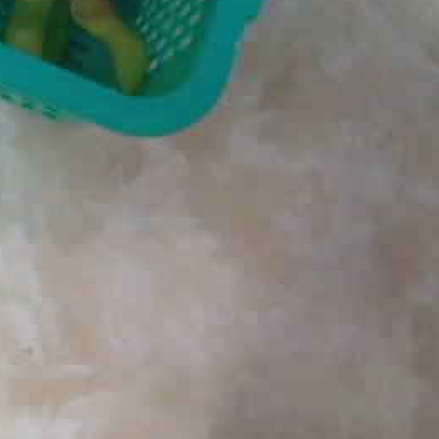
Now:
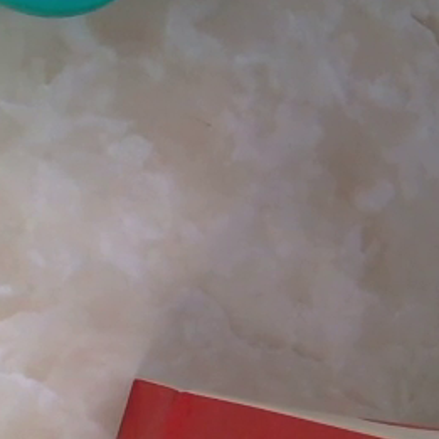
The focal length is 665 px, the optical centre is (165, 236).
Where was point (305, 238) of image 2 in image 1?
[358, 327]
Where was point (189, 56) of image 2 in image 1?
[251, 161]
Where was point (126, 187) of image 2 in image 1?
[194, 278]
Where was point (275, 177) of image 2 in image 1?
[329, 270]
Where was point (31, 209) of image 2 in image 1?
[109, 296]
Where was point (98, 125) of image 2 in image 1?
[170, 222]
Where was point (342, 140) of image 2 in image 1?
[392, 236]
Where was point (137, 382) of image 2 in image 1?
out of view
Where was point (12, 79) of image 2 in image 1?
[96, 182]
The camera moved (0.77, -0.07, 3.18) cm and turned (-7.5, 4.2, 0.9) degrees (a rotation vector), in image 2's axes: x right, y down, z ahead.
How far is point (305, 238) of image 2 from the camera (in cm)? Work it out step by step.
Match in image 1: (358, 327)
Lens distortion: small
Without the rotation = (358, 327) rotated by (7.5, -4.2, -0.9) degrees = (305, 236)
Shift in y = 236 - 238 = -2 px, too small to triangulate
Depth by eye: about 32.8 cm
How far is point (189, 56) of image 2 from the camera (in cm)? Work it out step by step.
Match in image 1: (251, 161)
Lens distortion: small
Without the rotation = (251, 161) rotated by (7.5, -4.2, -0.9) degrees = (201, 71)
Shift in y = 71 - 56 = 15 px
Pixels from centre = 71 - 236 = -165 px
Depth = (focal length * move down - pixels from centre * move ahead) / shift = (665 * (-0.07) - (-165) * 3.18) / 15 = (-46.55 - (-524.7)) / 15 = 478.15 / 15 = 31.9 cm
